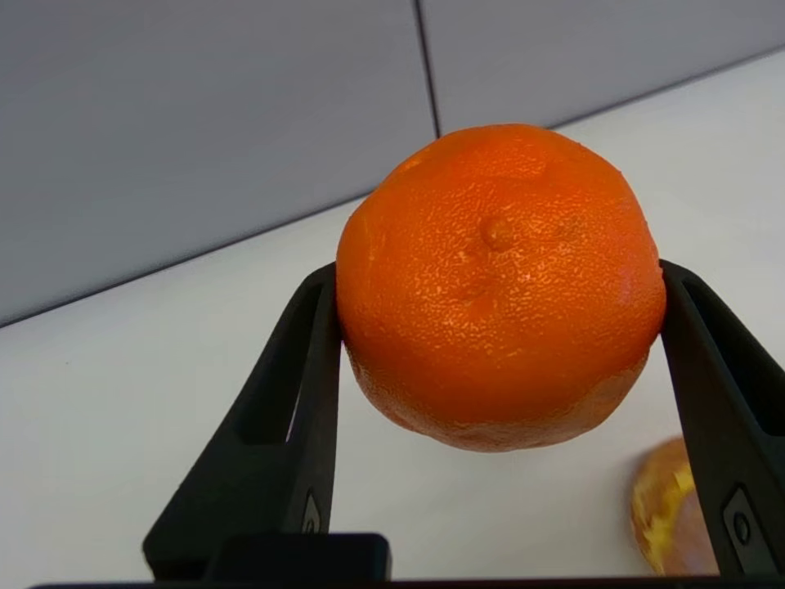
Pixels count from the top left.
A gripper closing on the orange @ <503, 289> needs an opening of about 62 mm.
The z-distance from the camera to the orange @ <503, 289> is 86 mm.
